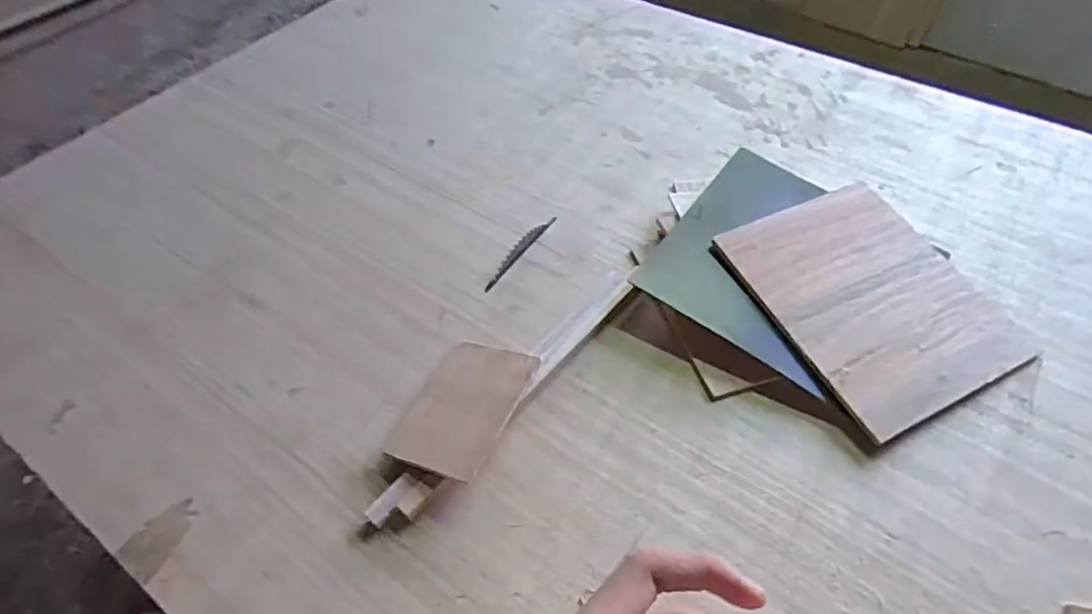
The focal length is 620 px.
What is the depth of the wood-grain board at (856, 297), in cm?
74.6
